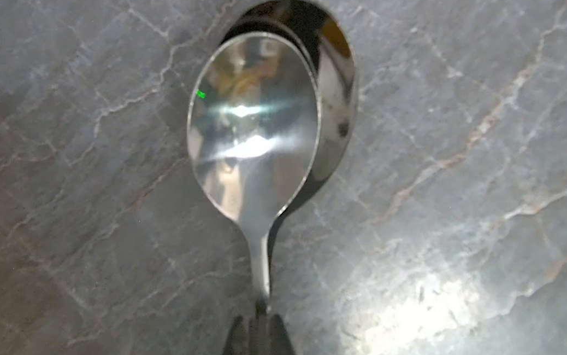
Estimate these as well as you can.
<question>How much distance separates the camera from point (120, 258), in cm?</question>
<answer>10.6</answer>
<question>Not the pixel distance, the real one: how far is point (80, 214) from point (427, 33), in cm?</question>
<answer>11.2</answer>
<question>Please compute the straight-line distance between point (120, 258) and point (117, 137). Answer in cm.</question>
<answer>3.3</answer>
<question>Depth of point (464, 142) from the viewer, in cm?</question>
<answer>11.1</answer>
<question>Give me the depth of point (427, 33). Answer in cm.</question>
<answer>10.5</answer>
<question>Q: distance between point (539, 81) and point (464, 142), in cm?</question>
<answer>2.8</answer>
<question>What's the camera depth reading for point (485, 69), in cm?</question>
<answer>10.8</answer>
